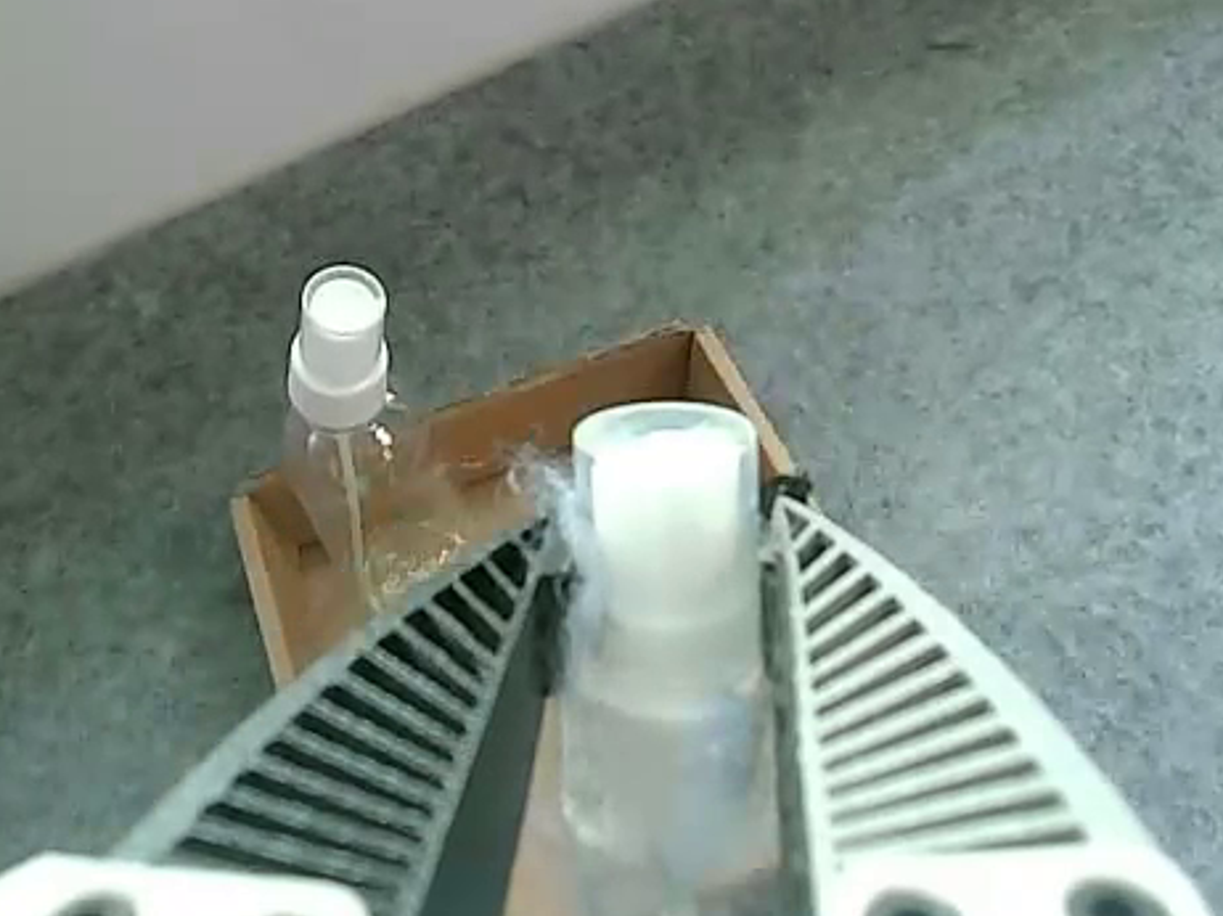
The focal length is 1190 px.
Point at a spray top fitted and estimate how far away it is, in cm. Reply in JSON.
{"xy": [340, 353], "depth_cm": 25.7}
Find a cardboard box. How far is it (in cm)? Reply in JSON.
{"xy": [311, 599], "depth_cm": 36.8}
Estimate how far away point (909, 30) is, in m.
0.52
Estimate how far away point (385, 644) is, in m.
0.11
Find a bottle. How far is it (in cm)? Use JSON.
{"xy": [382, 504], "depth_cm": 32.7}
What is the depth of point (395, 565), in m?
0.37
